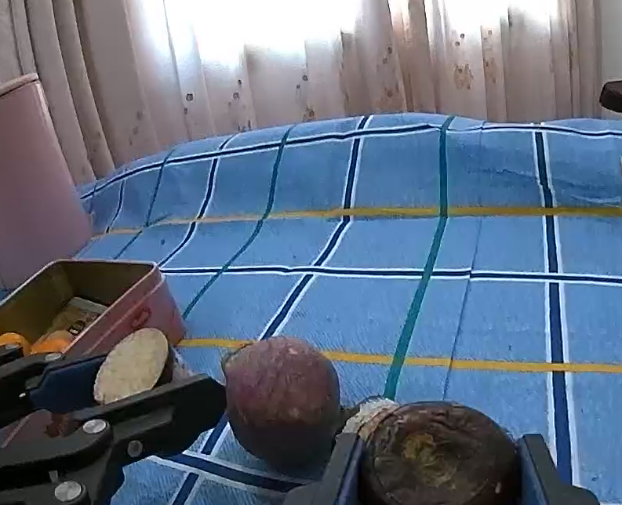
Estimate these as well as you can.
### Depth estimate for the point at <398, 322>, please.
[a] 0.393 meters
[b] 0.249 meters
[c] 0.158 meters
b

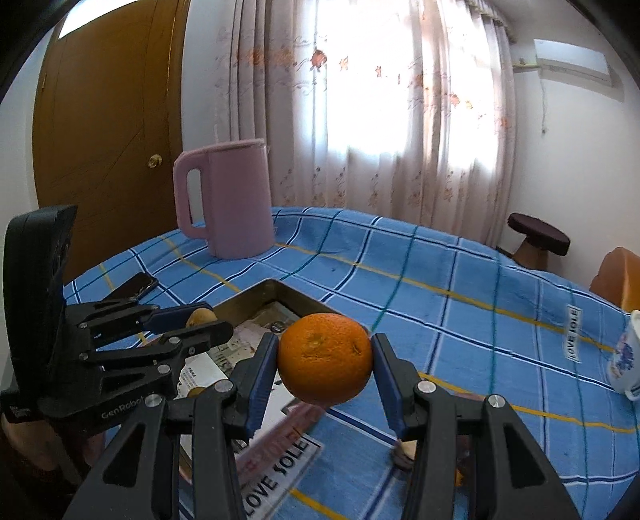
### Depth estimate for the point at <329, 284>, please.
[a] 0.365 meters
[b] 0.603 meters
a

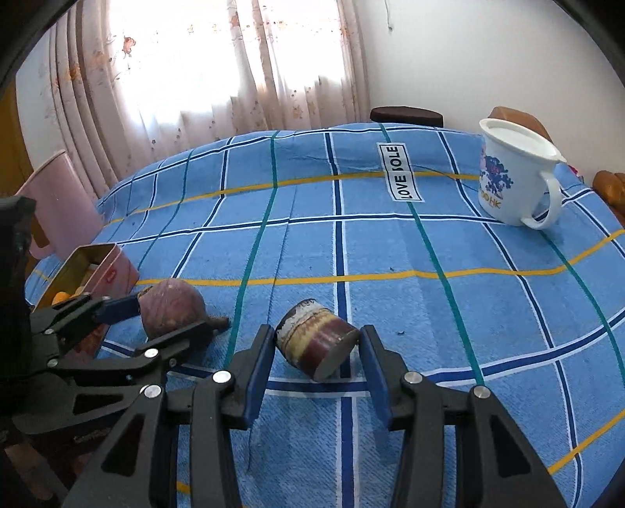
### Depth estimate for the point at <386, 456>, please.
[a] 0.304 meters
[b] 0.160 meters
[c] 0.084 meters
c

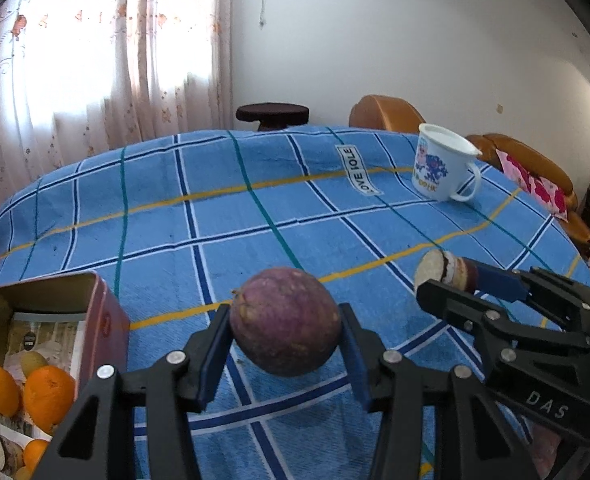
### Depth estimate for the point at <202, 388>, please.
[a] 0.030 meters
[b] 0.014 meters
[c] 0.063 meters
c

